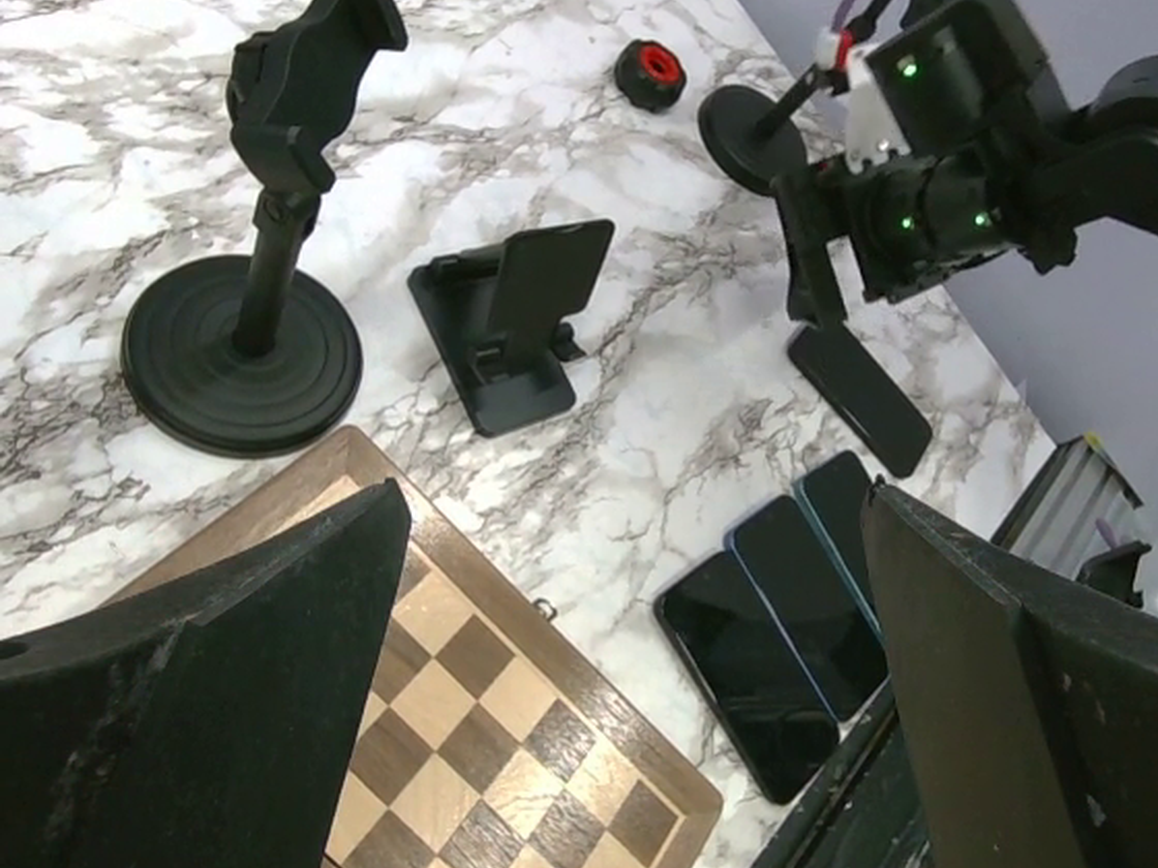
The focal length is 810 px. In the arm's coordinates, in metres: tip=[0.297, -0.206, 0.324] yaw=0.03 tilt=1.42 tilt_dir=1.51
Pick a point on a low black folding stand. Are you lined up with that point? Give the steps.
Low black folding stand: pixel (517, 317)
Spot straight below the gripper: (327, 722)
Gap right in the picture ≈ 0.048 m
Gap up in the picture ≈ 0.205 m
Picture right, in the arm's axes = (cos(yaw), sin(yaw)) = (cos(0.03), sin(0.03)) = (1.000, 0.030)
Picture up, in the arm's axes = (-sin(yaw), cos(yaw)) = (-0.030, 1.000)
Move = gap right · picture right + gap up · picture up = 0.048 · (1.000, 0.030) + 0.205 · (-0.030, 1.000) = (0.042, 0.206) m
New position = tip + move = (0.297, -0.206) + (0.042, 0.206) = (0.339, 0.000) m
Distance to move = √(0.042² + 0.206²) = 0.210 m
Lined up (within 0.02 m)? 0.210 ≥ 0.02, so no
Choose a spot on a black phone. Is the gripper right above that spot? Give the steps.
Black phone: pixel (778, 548)
Spot straight below the gripper: (327, 722)
Gap right in the picture ≈ 0.268 m
Gap up in the picture ≈ 0.130 m
Picture right, in the arm's axes = (cos(yaw), sin(yaw)) = (cos(0.03), sin(0.03)) = (1.000, 0.030)
Picture up, in the arm's axes = (-sin(yaw), cos(yaw)) = (-0.030, 1.000)
Move = gap right · picture right + gap up · picture up = 0.268 · (1.000, 0.030) + 0.130 · (-0.030, 1.000) = (0.264, 0.138) m
New position = tip + move = (0.297, -0.206) + (0.264, 0.138) = (0.561, -0.068) m
Distance to move = √(0.264² + 0.138²) = 0.298 m
Lined up (within 0.02 m)? 0.298 ≥ 0.02, so no
